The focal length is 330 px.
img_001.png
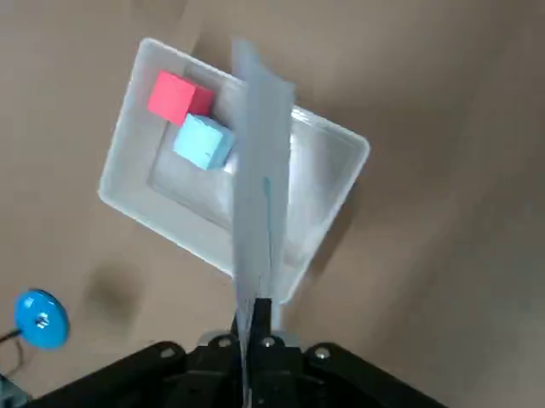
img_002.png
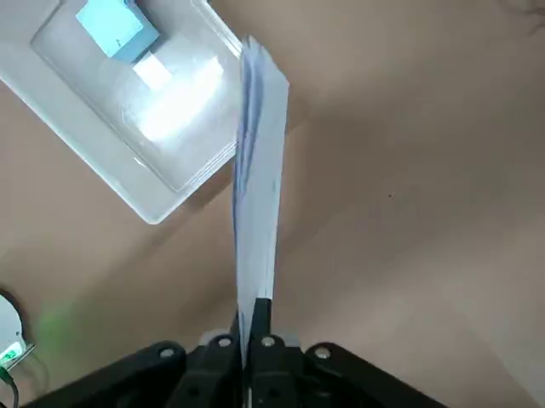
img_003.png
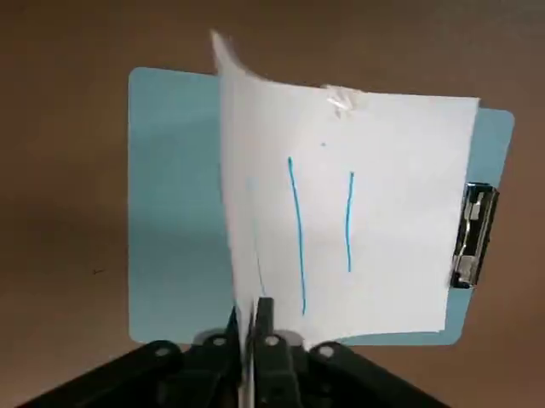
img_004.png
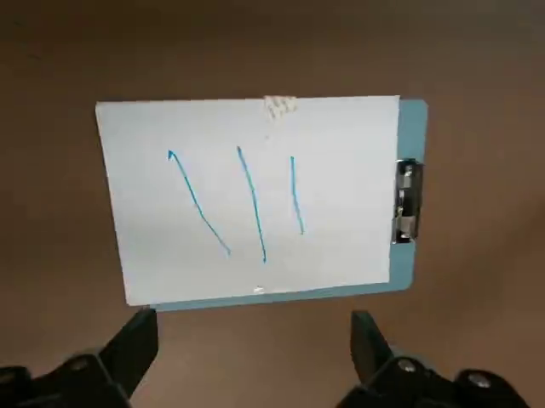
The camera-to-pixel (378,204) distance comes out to fifteen inches.
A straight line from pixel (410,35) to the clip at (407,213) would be seven inches long.
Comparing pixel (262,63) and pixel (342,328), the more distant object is pixel (342,328).
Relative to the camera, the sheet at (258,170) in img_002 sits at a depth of six inches.
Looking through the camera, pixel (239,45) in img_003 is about nine inches away.
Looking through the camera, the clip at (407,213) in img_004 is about fifteen inches away.
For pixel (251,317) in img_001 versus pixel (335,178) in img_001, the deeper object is pixel (335,178) in img_001.
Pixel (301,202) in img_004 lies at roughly fourteen inches from the camera.
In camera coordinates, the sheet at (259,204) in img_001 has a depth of six inches.
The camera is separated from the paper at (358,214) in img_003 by eleven inches.
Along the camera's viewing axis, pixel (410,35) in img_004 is thirteen inches out.
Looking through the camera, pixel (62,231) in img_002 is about twenty-two inches away.
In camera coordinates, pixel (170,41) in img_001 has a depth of twenty inches.
